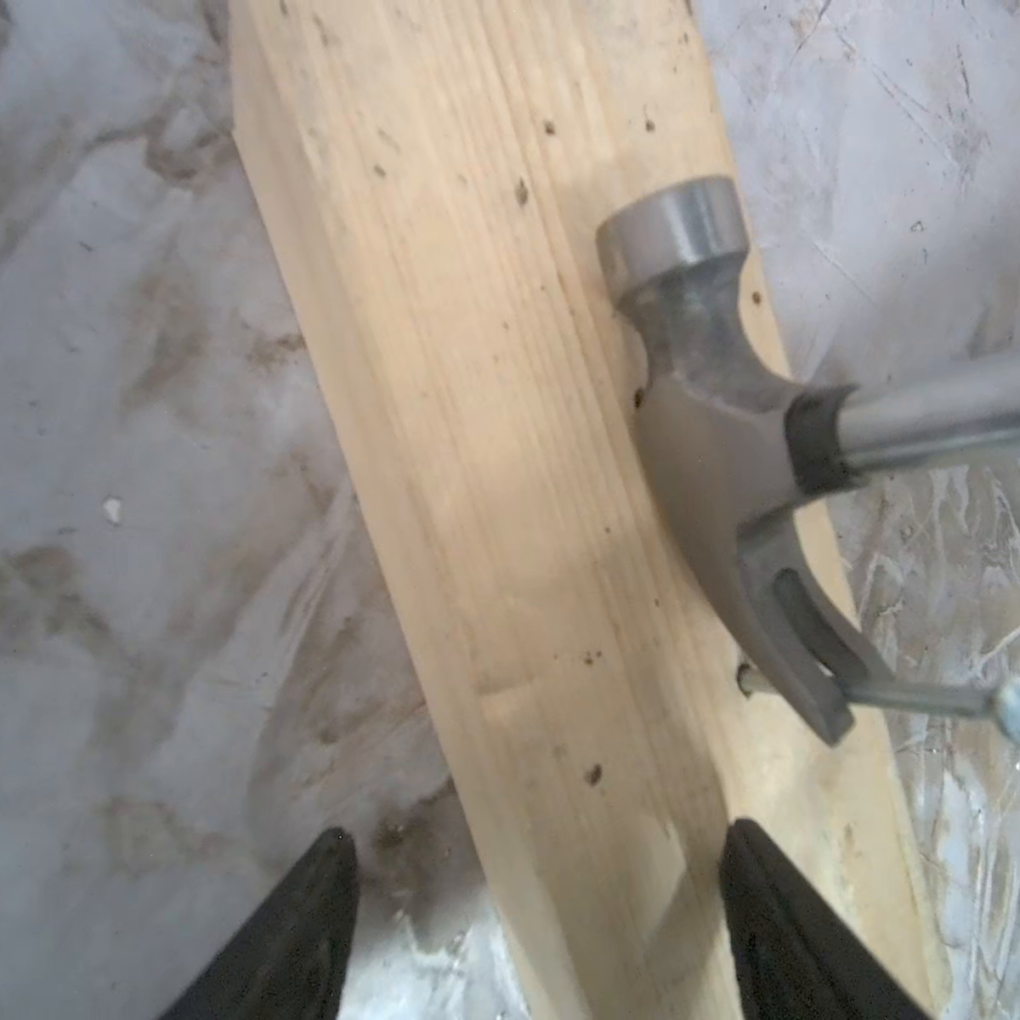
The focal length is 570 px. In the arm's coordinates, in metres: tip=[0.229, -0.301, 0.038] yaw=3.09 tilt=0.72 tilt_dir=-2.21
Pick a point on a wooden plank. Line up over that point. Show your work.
Wooden plank: at (507, 442)
Going straight down, the gripper lands at: (536, 854)
Offset right in the image ≈ -0.011 m
Offset up in the image ≈ 0.061 m
Image right, in the arm's axes = (cos(yaw), sin(yaw)) = (cos(3.09), sin(3.09)) = (-0.999, 0.052)
Image up, in the arm's axes = (-sin(yaw), cos(yaw)) = (-0.052, -0.999)
Move = offset right × image right + offset up × image up = -0.011 × (-0.999, 0.052) + 0.061 × (-0.052, -0.999) = (0.008, -0.062) m
New position = tip + move = (0.229, -0.301) + (0.008, -0.062) = (0.237, -0.363) m
Distance to move = √(0.008² + (-0.062)²) = 0.063 m
Lined up before the move (within 0.02 m)? 0.063 ≥ 0.02, so no
